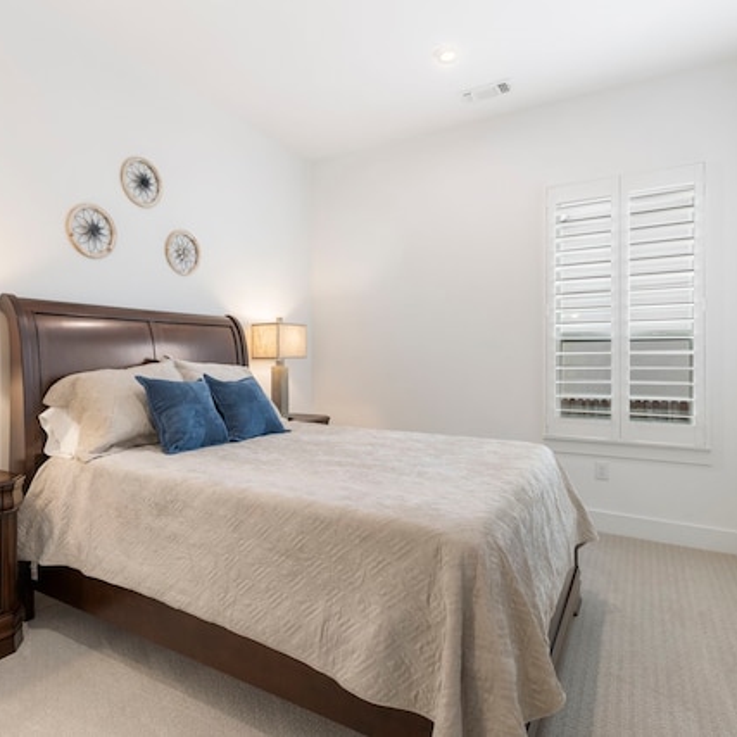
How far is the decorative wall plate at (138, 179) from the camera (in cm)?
332.8
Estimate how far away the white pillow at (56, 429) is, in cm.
250.2
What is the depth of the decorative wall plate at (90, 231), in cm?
303.7
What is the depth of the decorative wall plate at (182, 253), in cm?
363.1
